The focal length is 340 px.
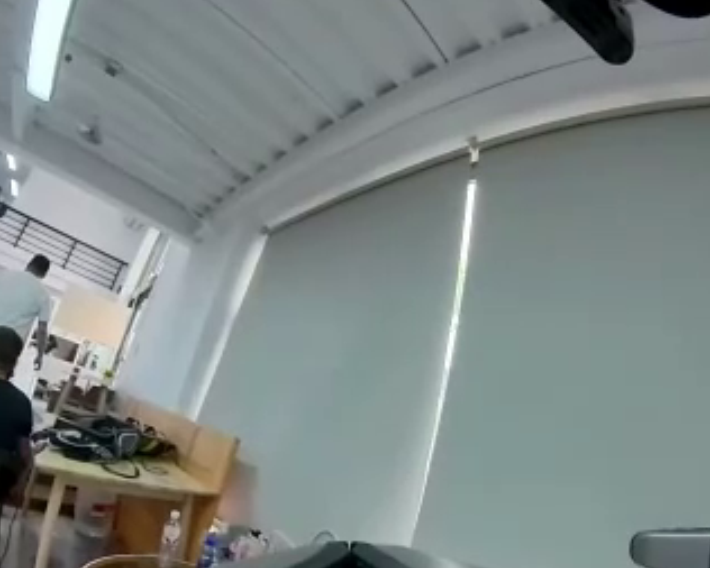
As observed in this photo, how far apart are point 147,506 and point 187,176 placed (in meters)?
2.577

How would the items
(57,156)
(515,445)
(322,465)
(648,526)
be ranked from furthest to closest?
(57,156), (322,465), (515,445), (648,526)

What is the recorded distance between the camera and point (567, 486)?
0.723 metres

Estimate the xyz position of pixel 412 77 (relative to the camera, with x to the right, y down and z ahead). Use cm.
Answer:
(29.2, -108.0, 170.9)

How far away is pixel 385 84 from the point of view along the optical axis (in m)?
1.778

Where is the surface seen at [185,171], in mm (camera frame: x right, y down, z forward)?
(-1394, -992, 2722)

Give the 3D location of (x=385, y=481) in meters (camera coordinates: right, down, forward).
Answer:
(0.114, 0.698, 1.068)

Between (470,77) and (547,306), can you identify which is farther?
(470,77)

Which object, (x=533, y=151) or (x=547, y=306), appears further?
(x=533, y=151)

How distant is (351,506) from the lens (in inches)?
42.89

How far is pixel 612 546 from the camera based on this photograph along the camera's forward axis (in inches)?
22.27

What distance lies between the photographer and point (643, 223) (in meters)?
0.950

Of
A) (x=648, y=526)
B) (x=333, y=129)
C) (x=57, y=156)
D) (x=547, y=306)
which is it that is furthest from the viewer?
(x=57, y=156)

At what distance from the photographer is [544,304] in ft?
3.430

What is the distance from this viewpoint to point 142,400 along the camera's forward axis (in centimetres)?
239.2

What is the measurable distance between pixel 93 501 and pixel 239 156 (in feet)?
8.600

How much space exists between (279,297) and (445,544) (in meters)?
1.657

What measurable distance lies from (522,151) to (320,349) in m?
1.300

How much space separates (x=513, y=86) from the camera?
54.83 inches

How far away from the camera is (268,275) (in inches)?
92.23

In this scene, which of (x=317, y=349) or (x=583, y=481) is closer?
(x=583, y=481)

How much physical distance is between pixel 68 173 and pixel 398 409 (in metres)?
3.313

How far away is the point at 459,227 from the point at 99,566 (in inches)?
75.27
